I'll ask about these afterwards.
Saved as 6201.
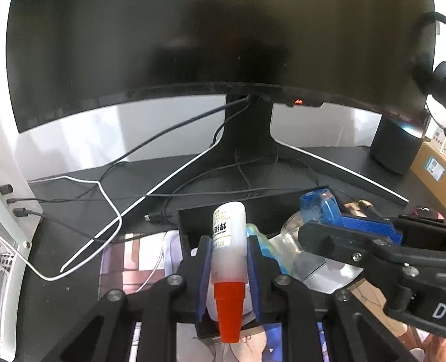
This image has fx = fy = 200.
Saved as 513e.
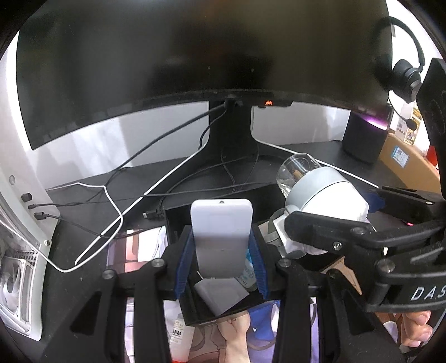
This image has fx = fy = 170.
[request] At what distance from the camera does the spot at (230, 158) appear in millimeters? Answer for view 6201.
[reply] 380 millimeters, roughly.
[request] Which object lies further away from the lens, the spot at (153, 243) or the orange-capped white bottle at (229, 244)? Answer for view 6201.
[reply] Looks like the spot at (153, 243).
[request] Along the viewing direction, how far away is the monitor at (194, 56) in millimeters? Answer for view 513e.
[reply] I'd say 123 millimeters.
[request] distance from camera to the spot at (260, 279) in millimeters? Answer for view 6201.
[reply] I'd estimate 78 millimeters.
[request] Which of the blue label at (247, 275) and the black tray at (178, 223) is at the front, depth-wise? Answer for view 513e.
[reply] It's the blue label.
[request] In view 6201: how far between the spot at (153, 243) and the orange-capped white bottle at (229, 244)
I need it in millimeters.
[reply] I'd say 161 millimeters.
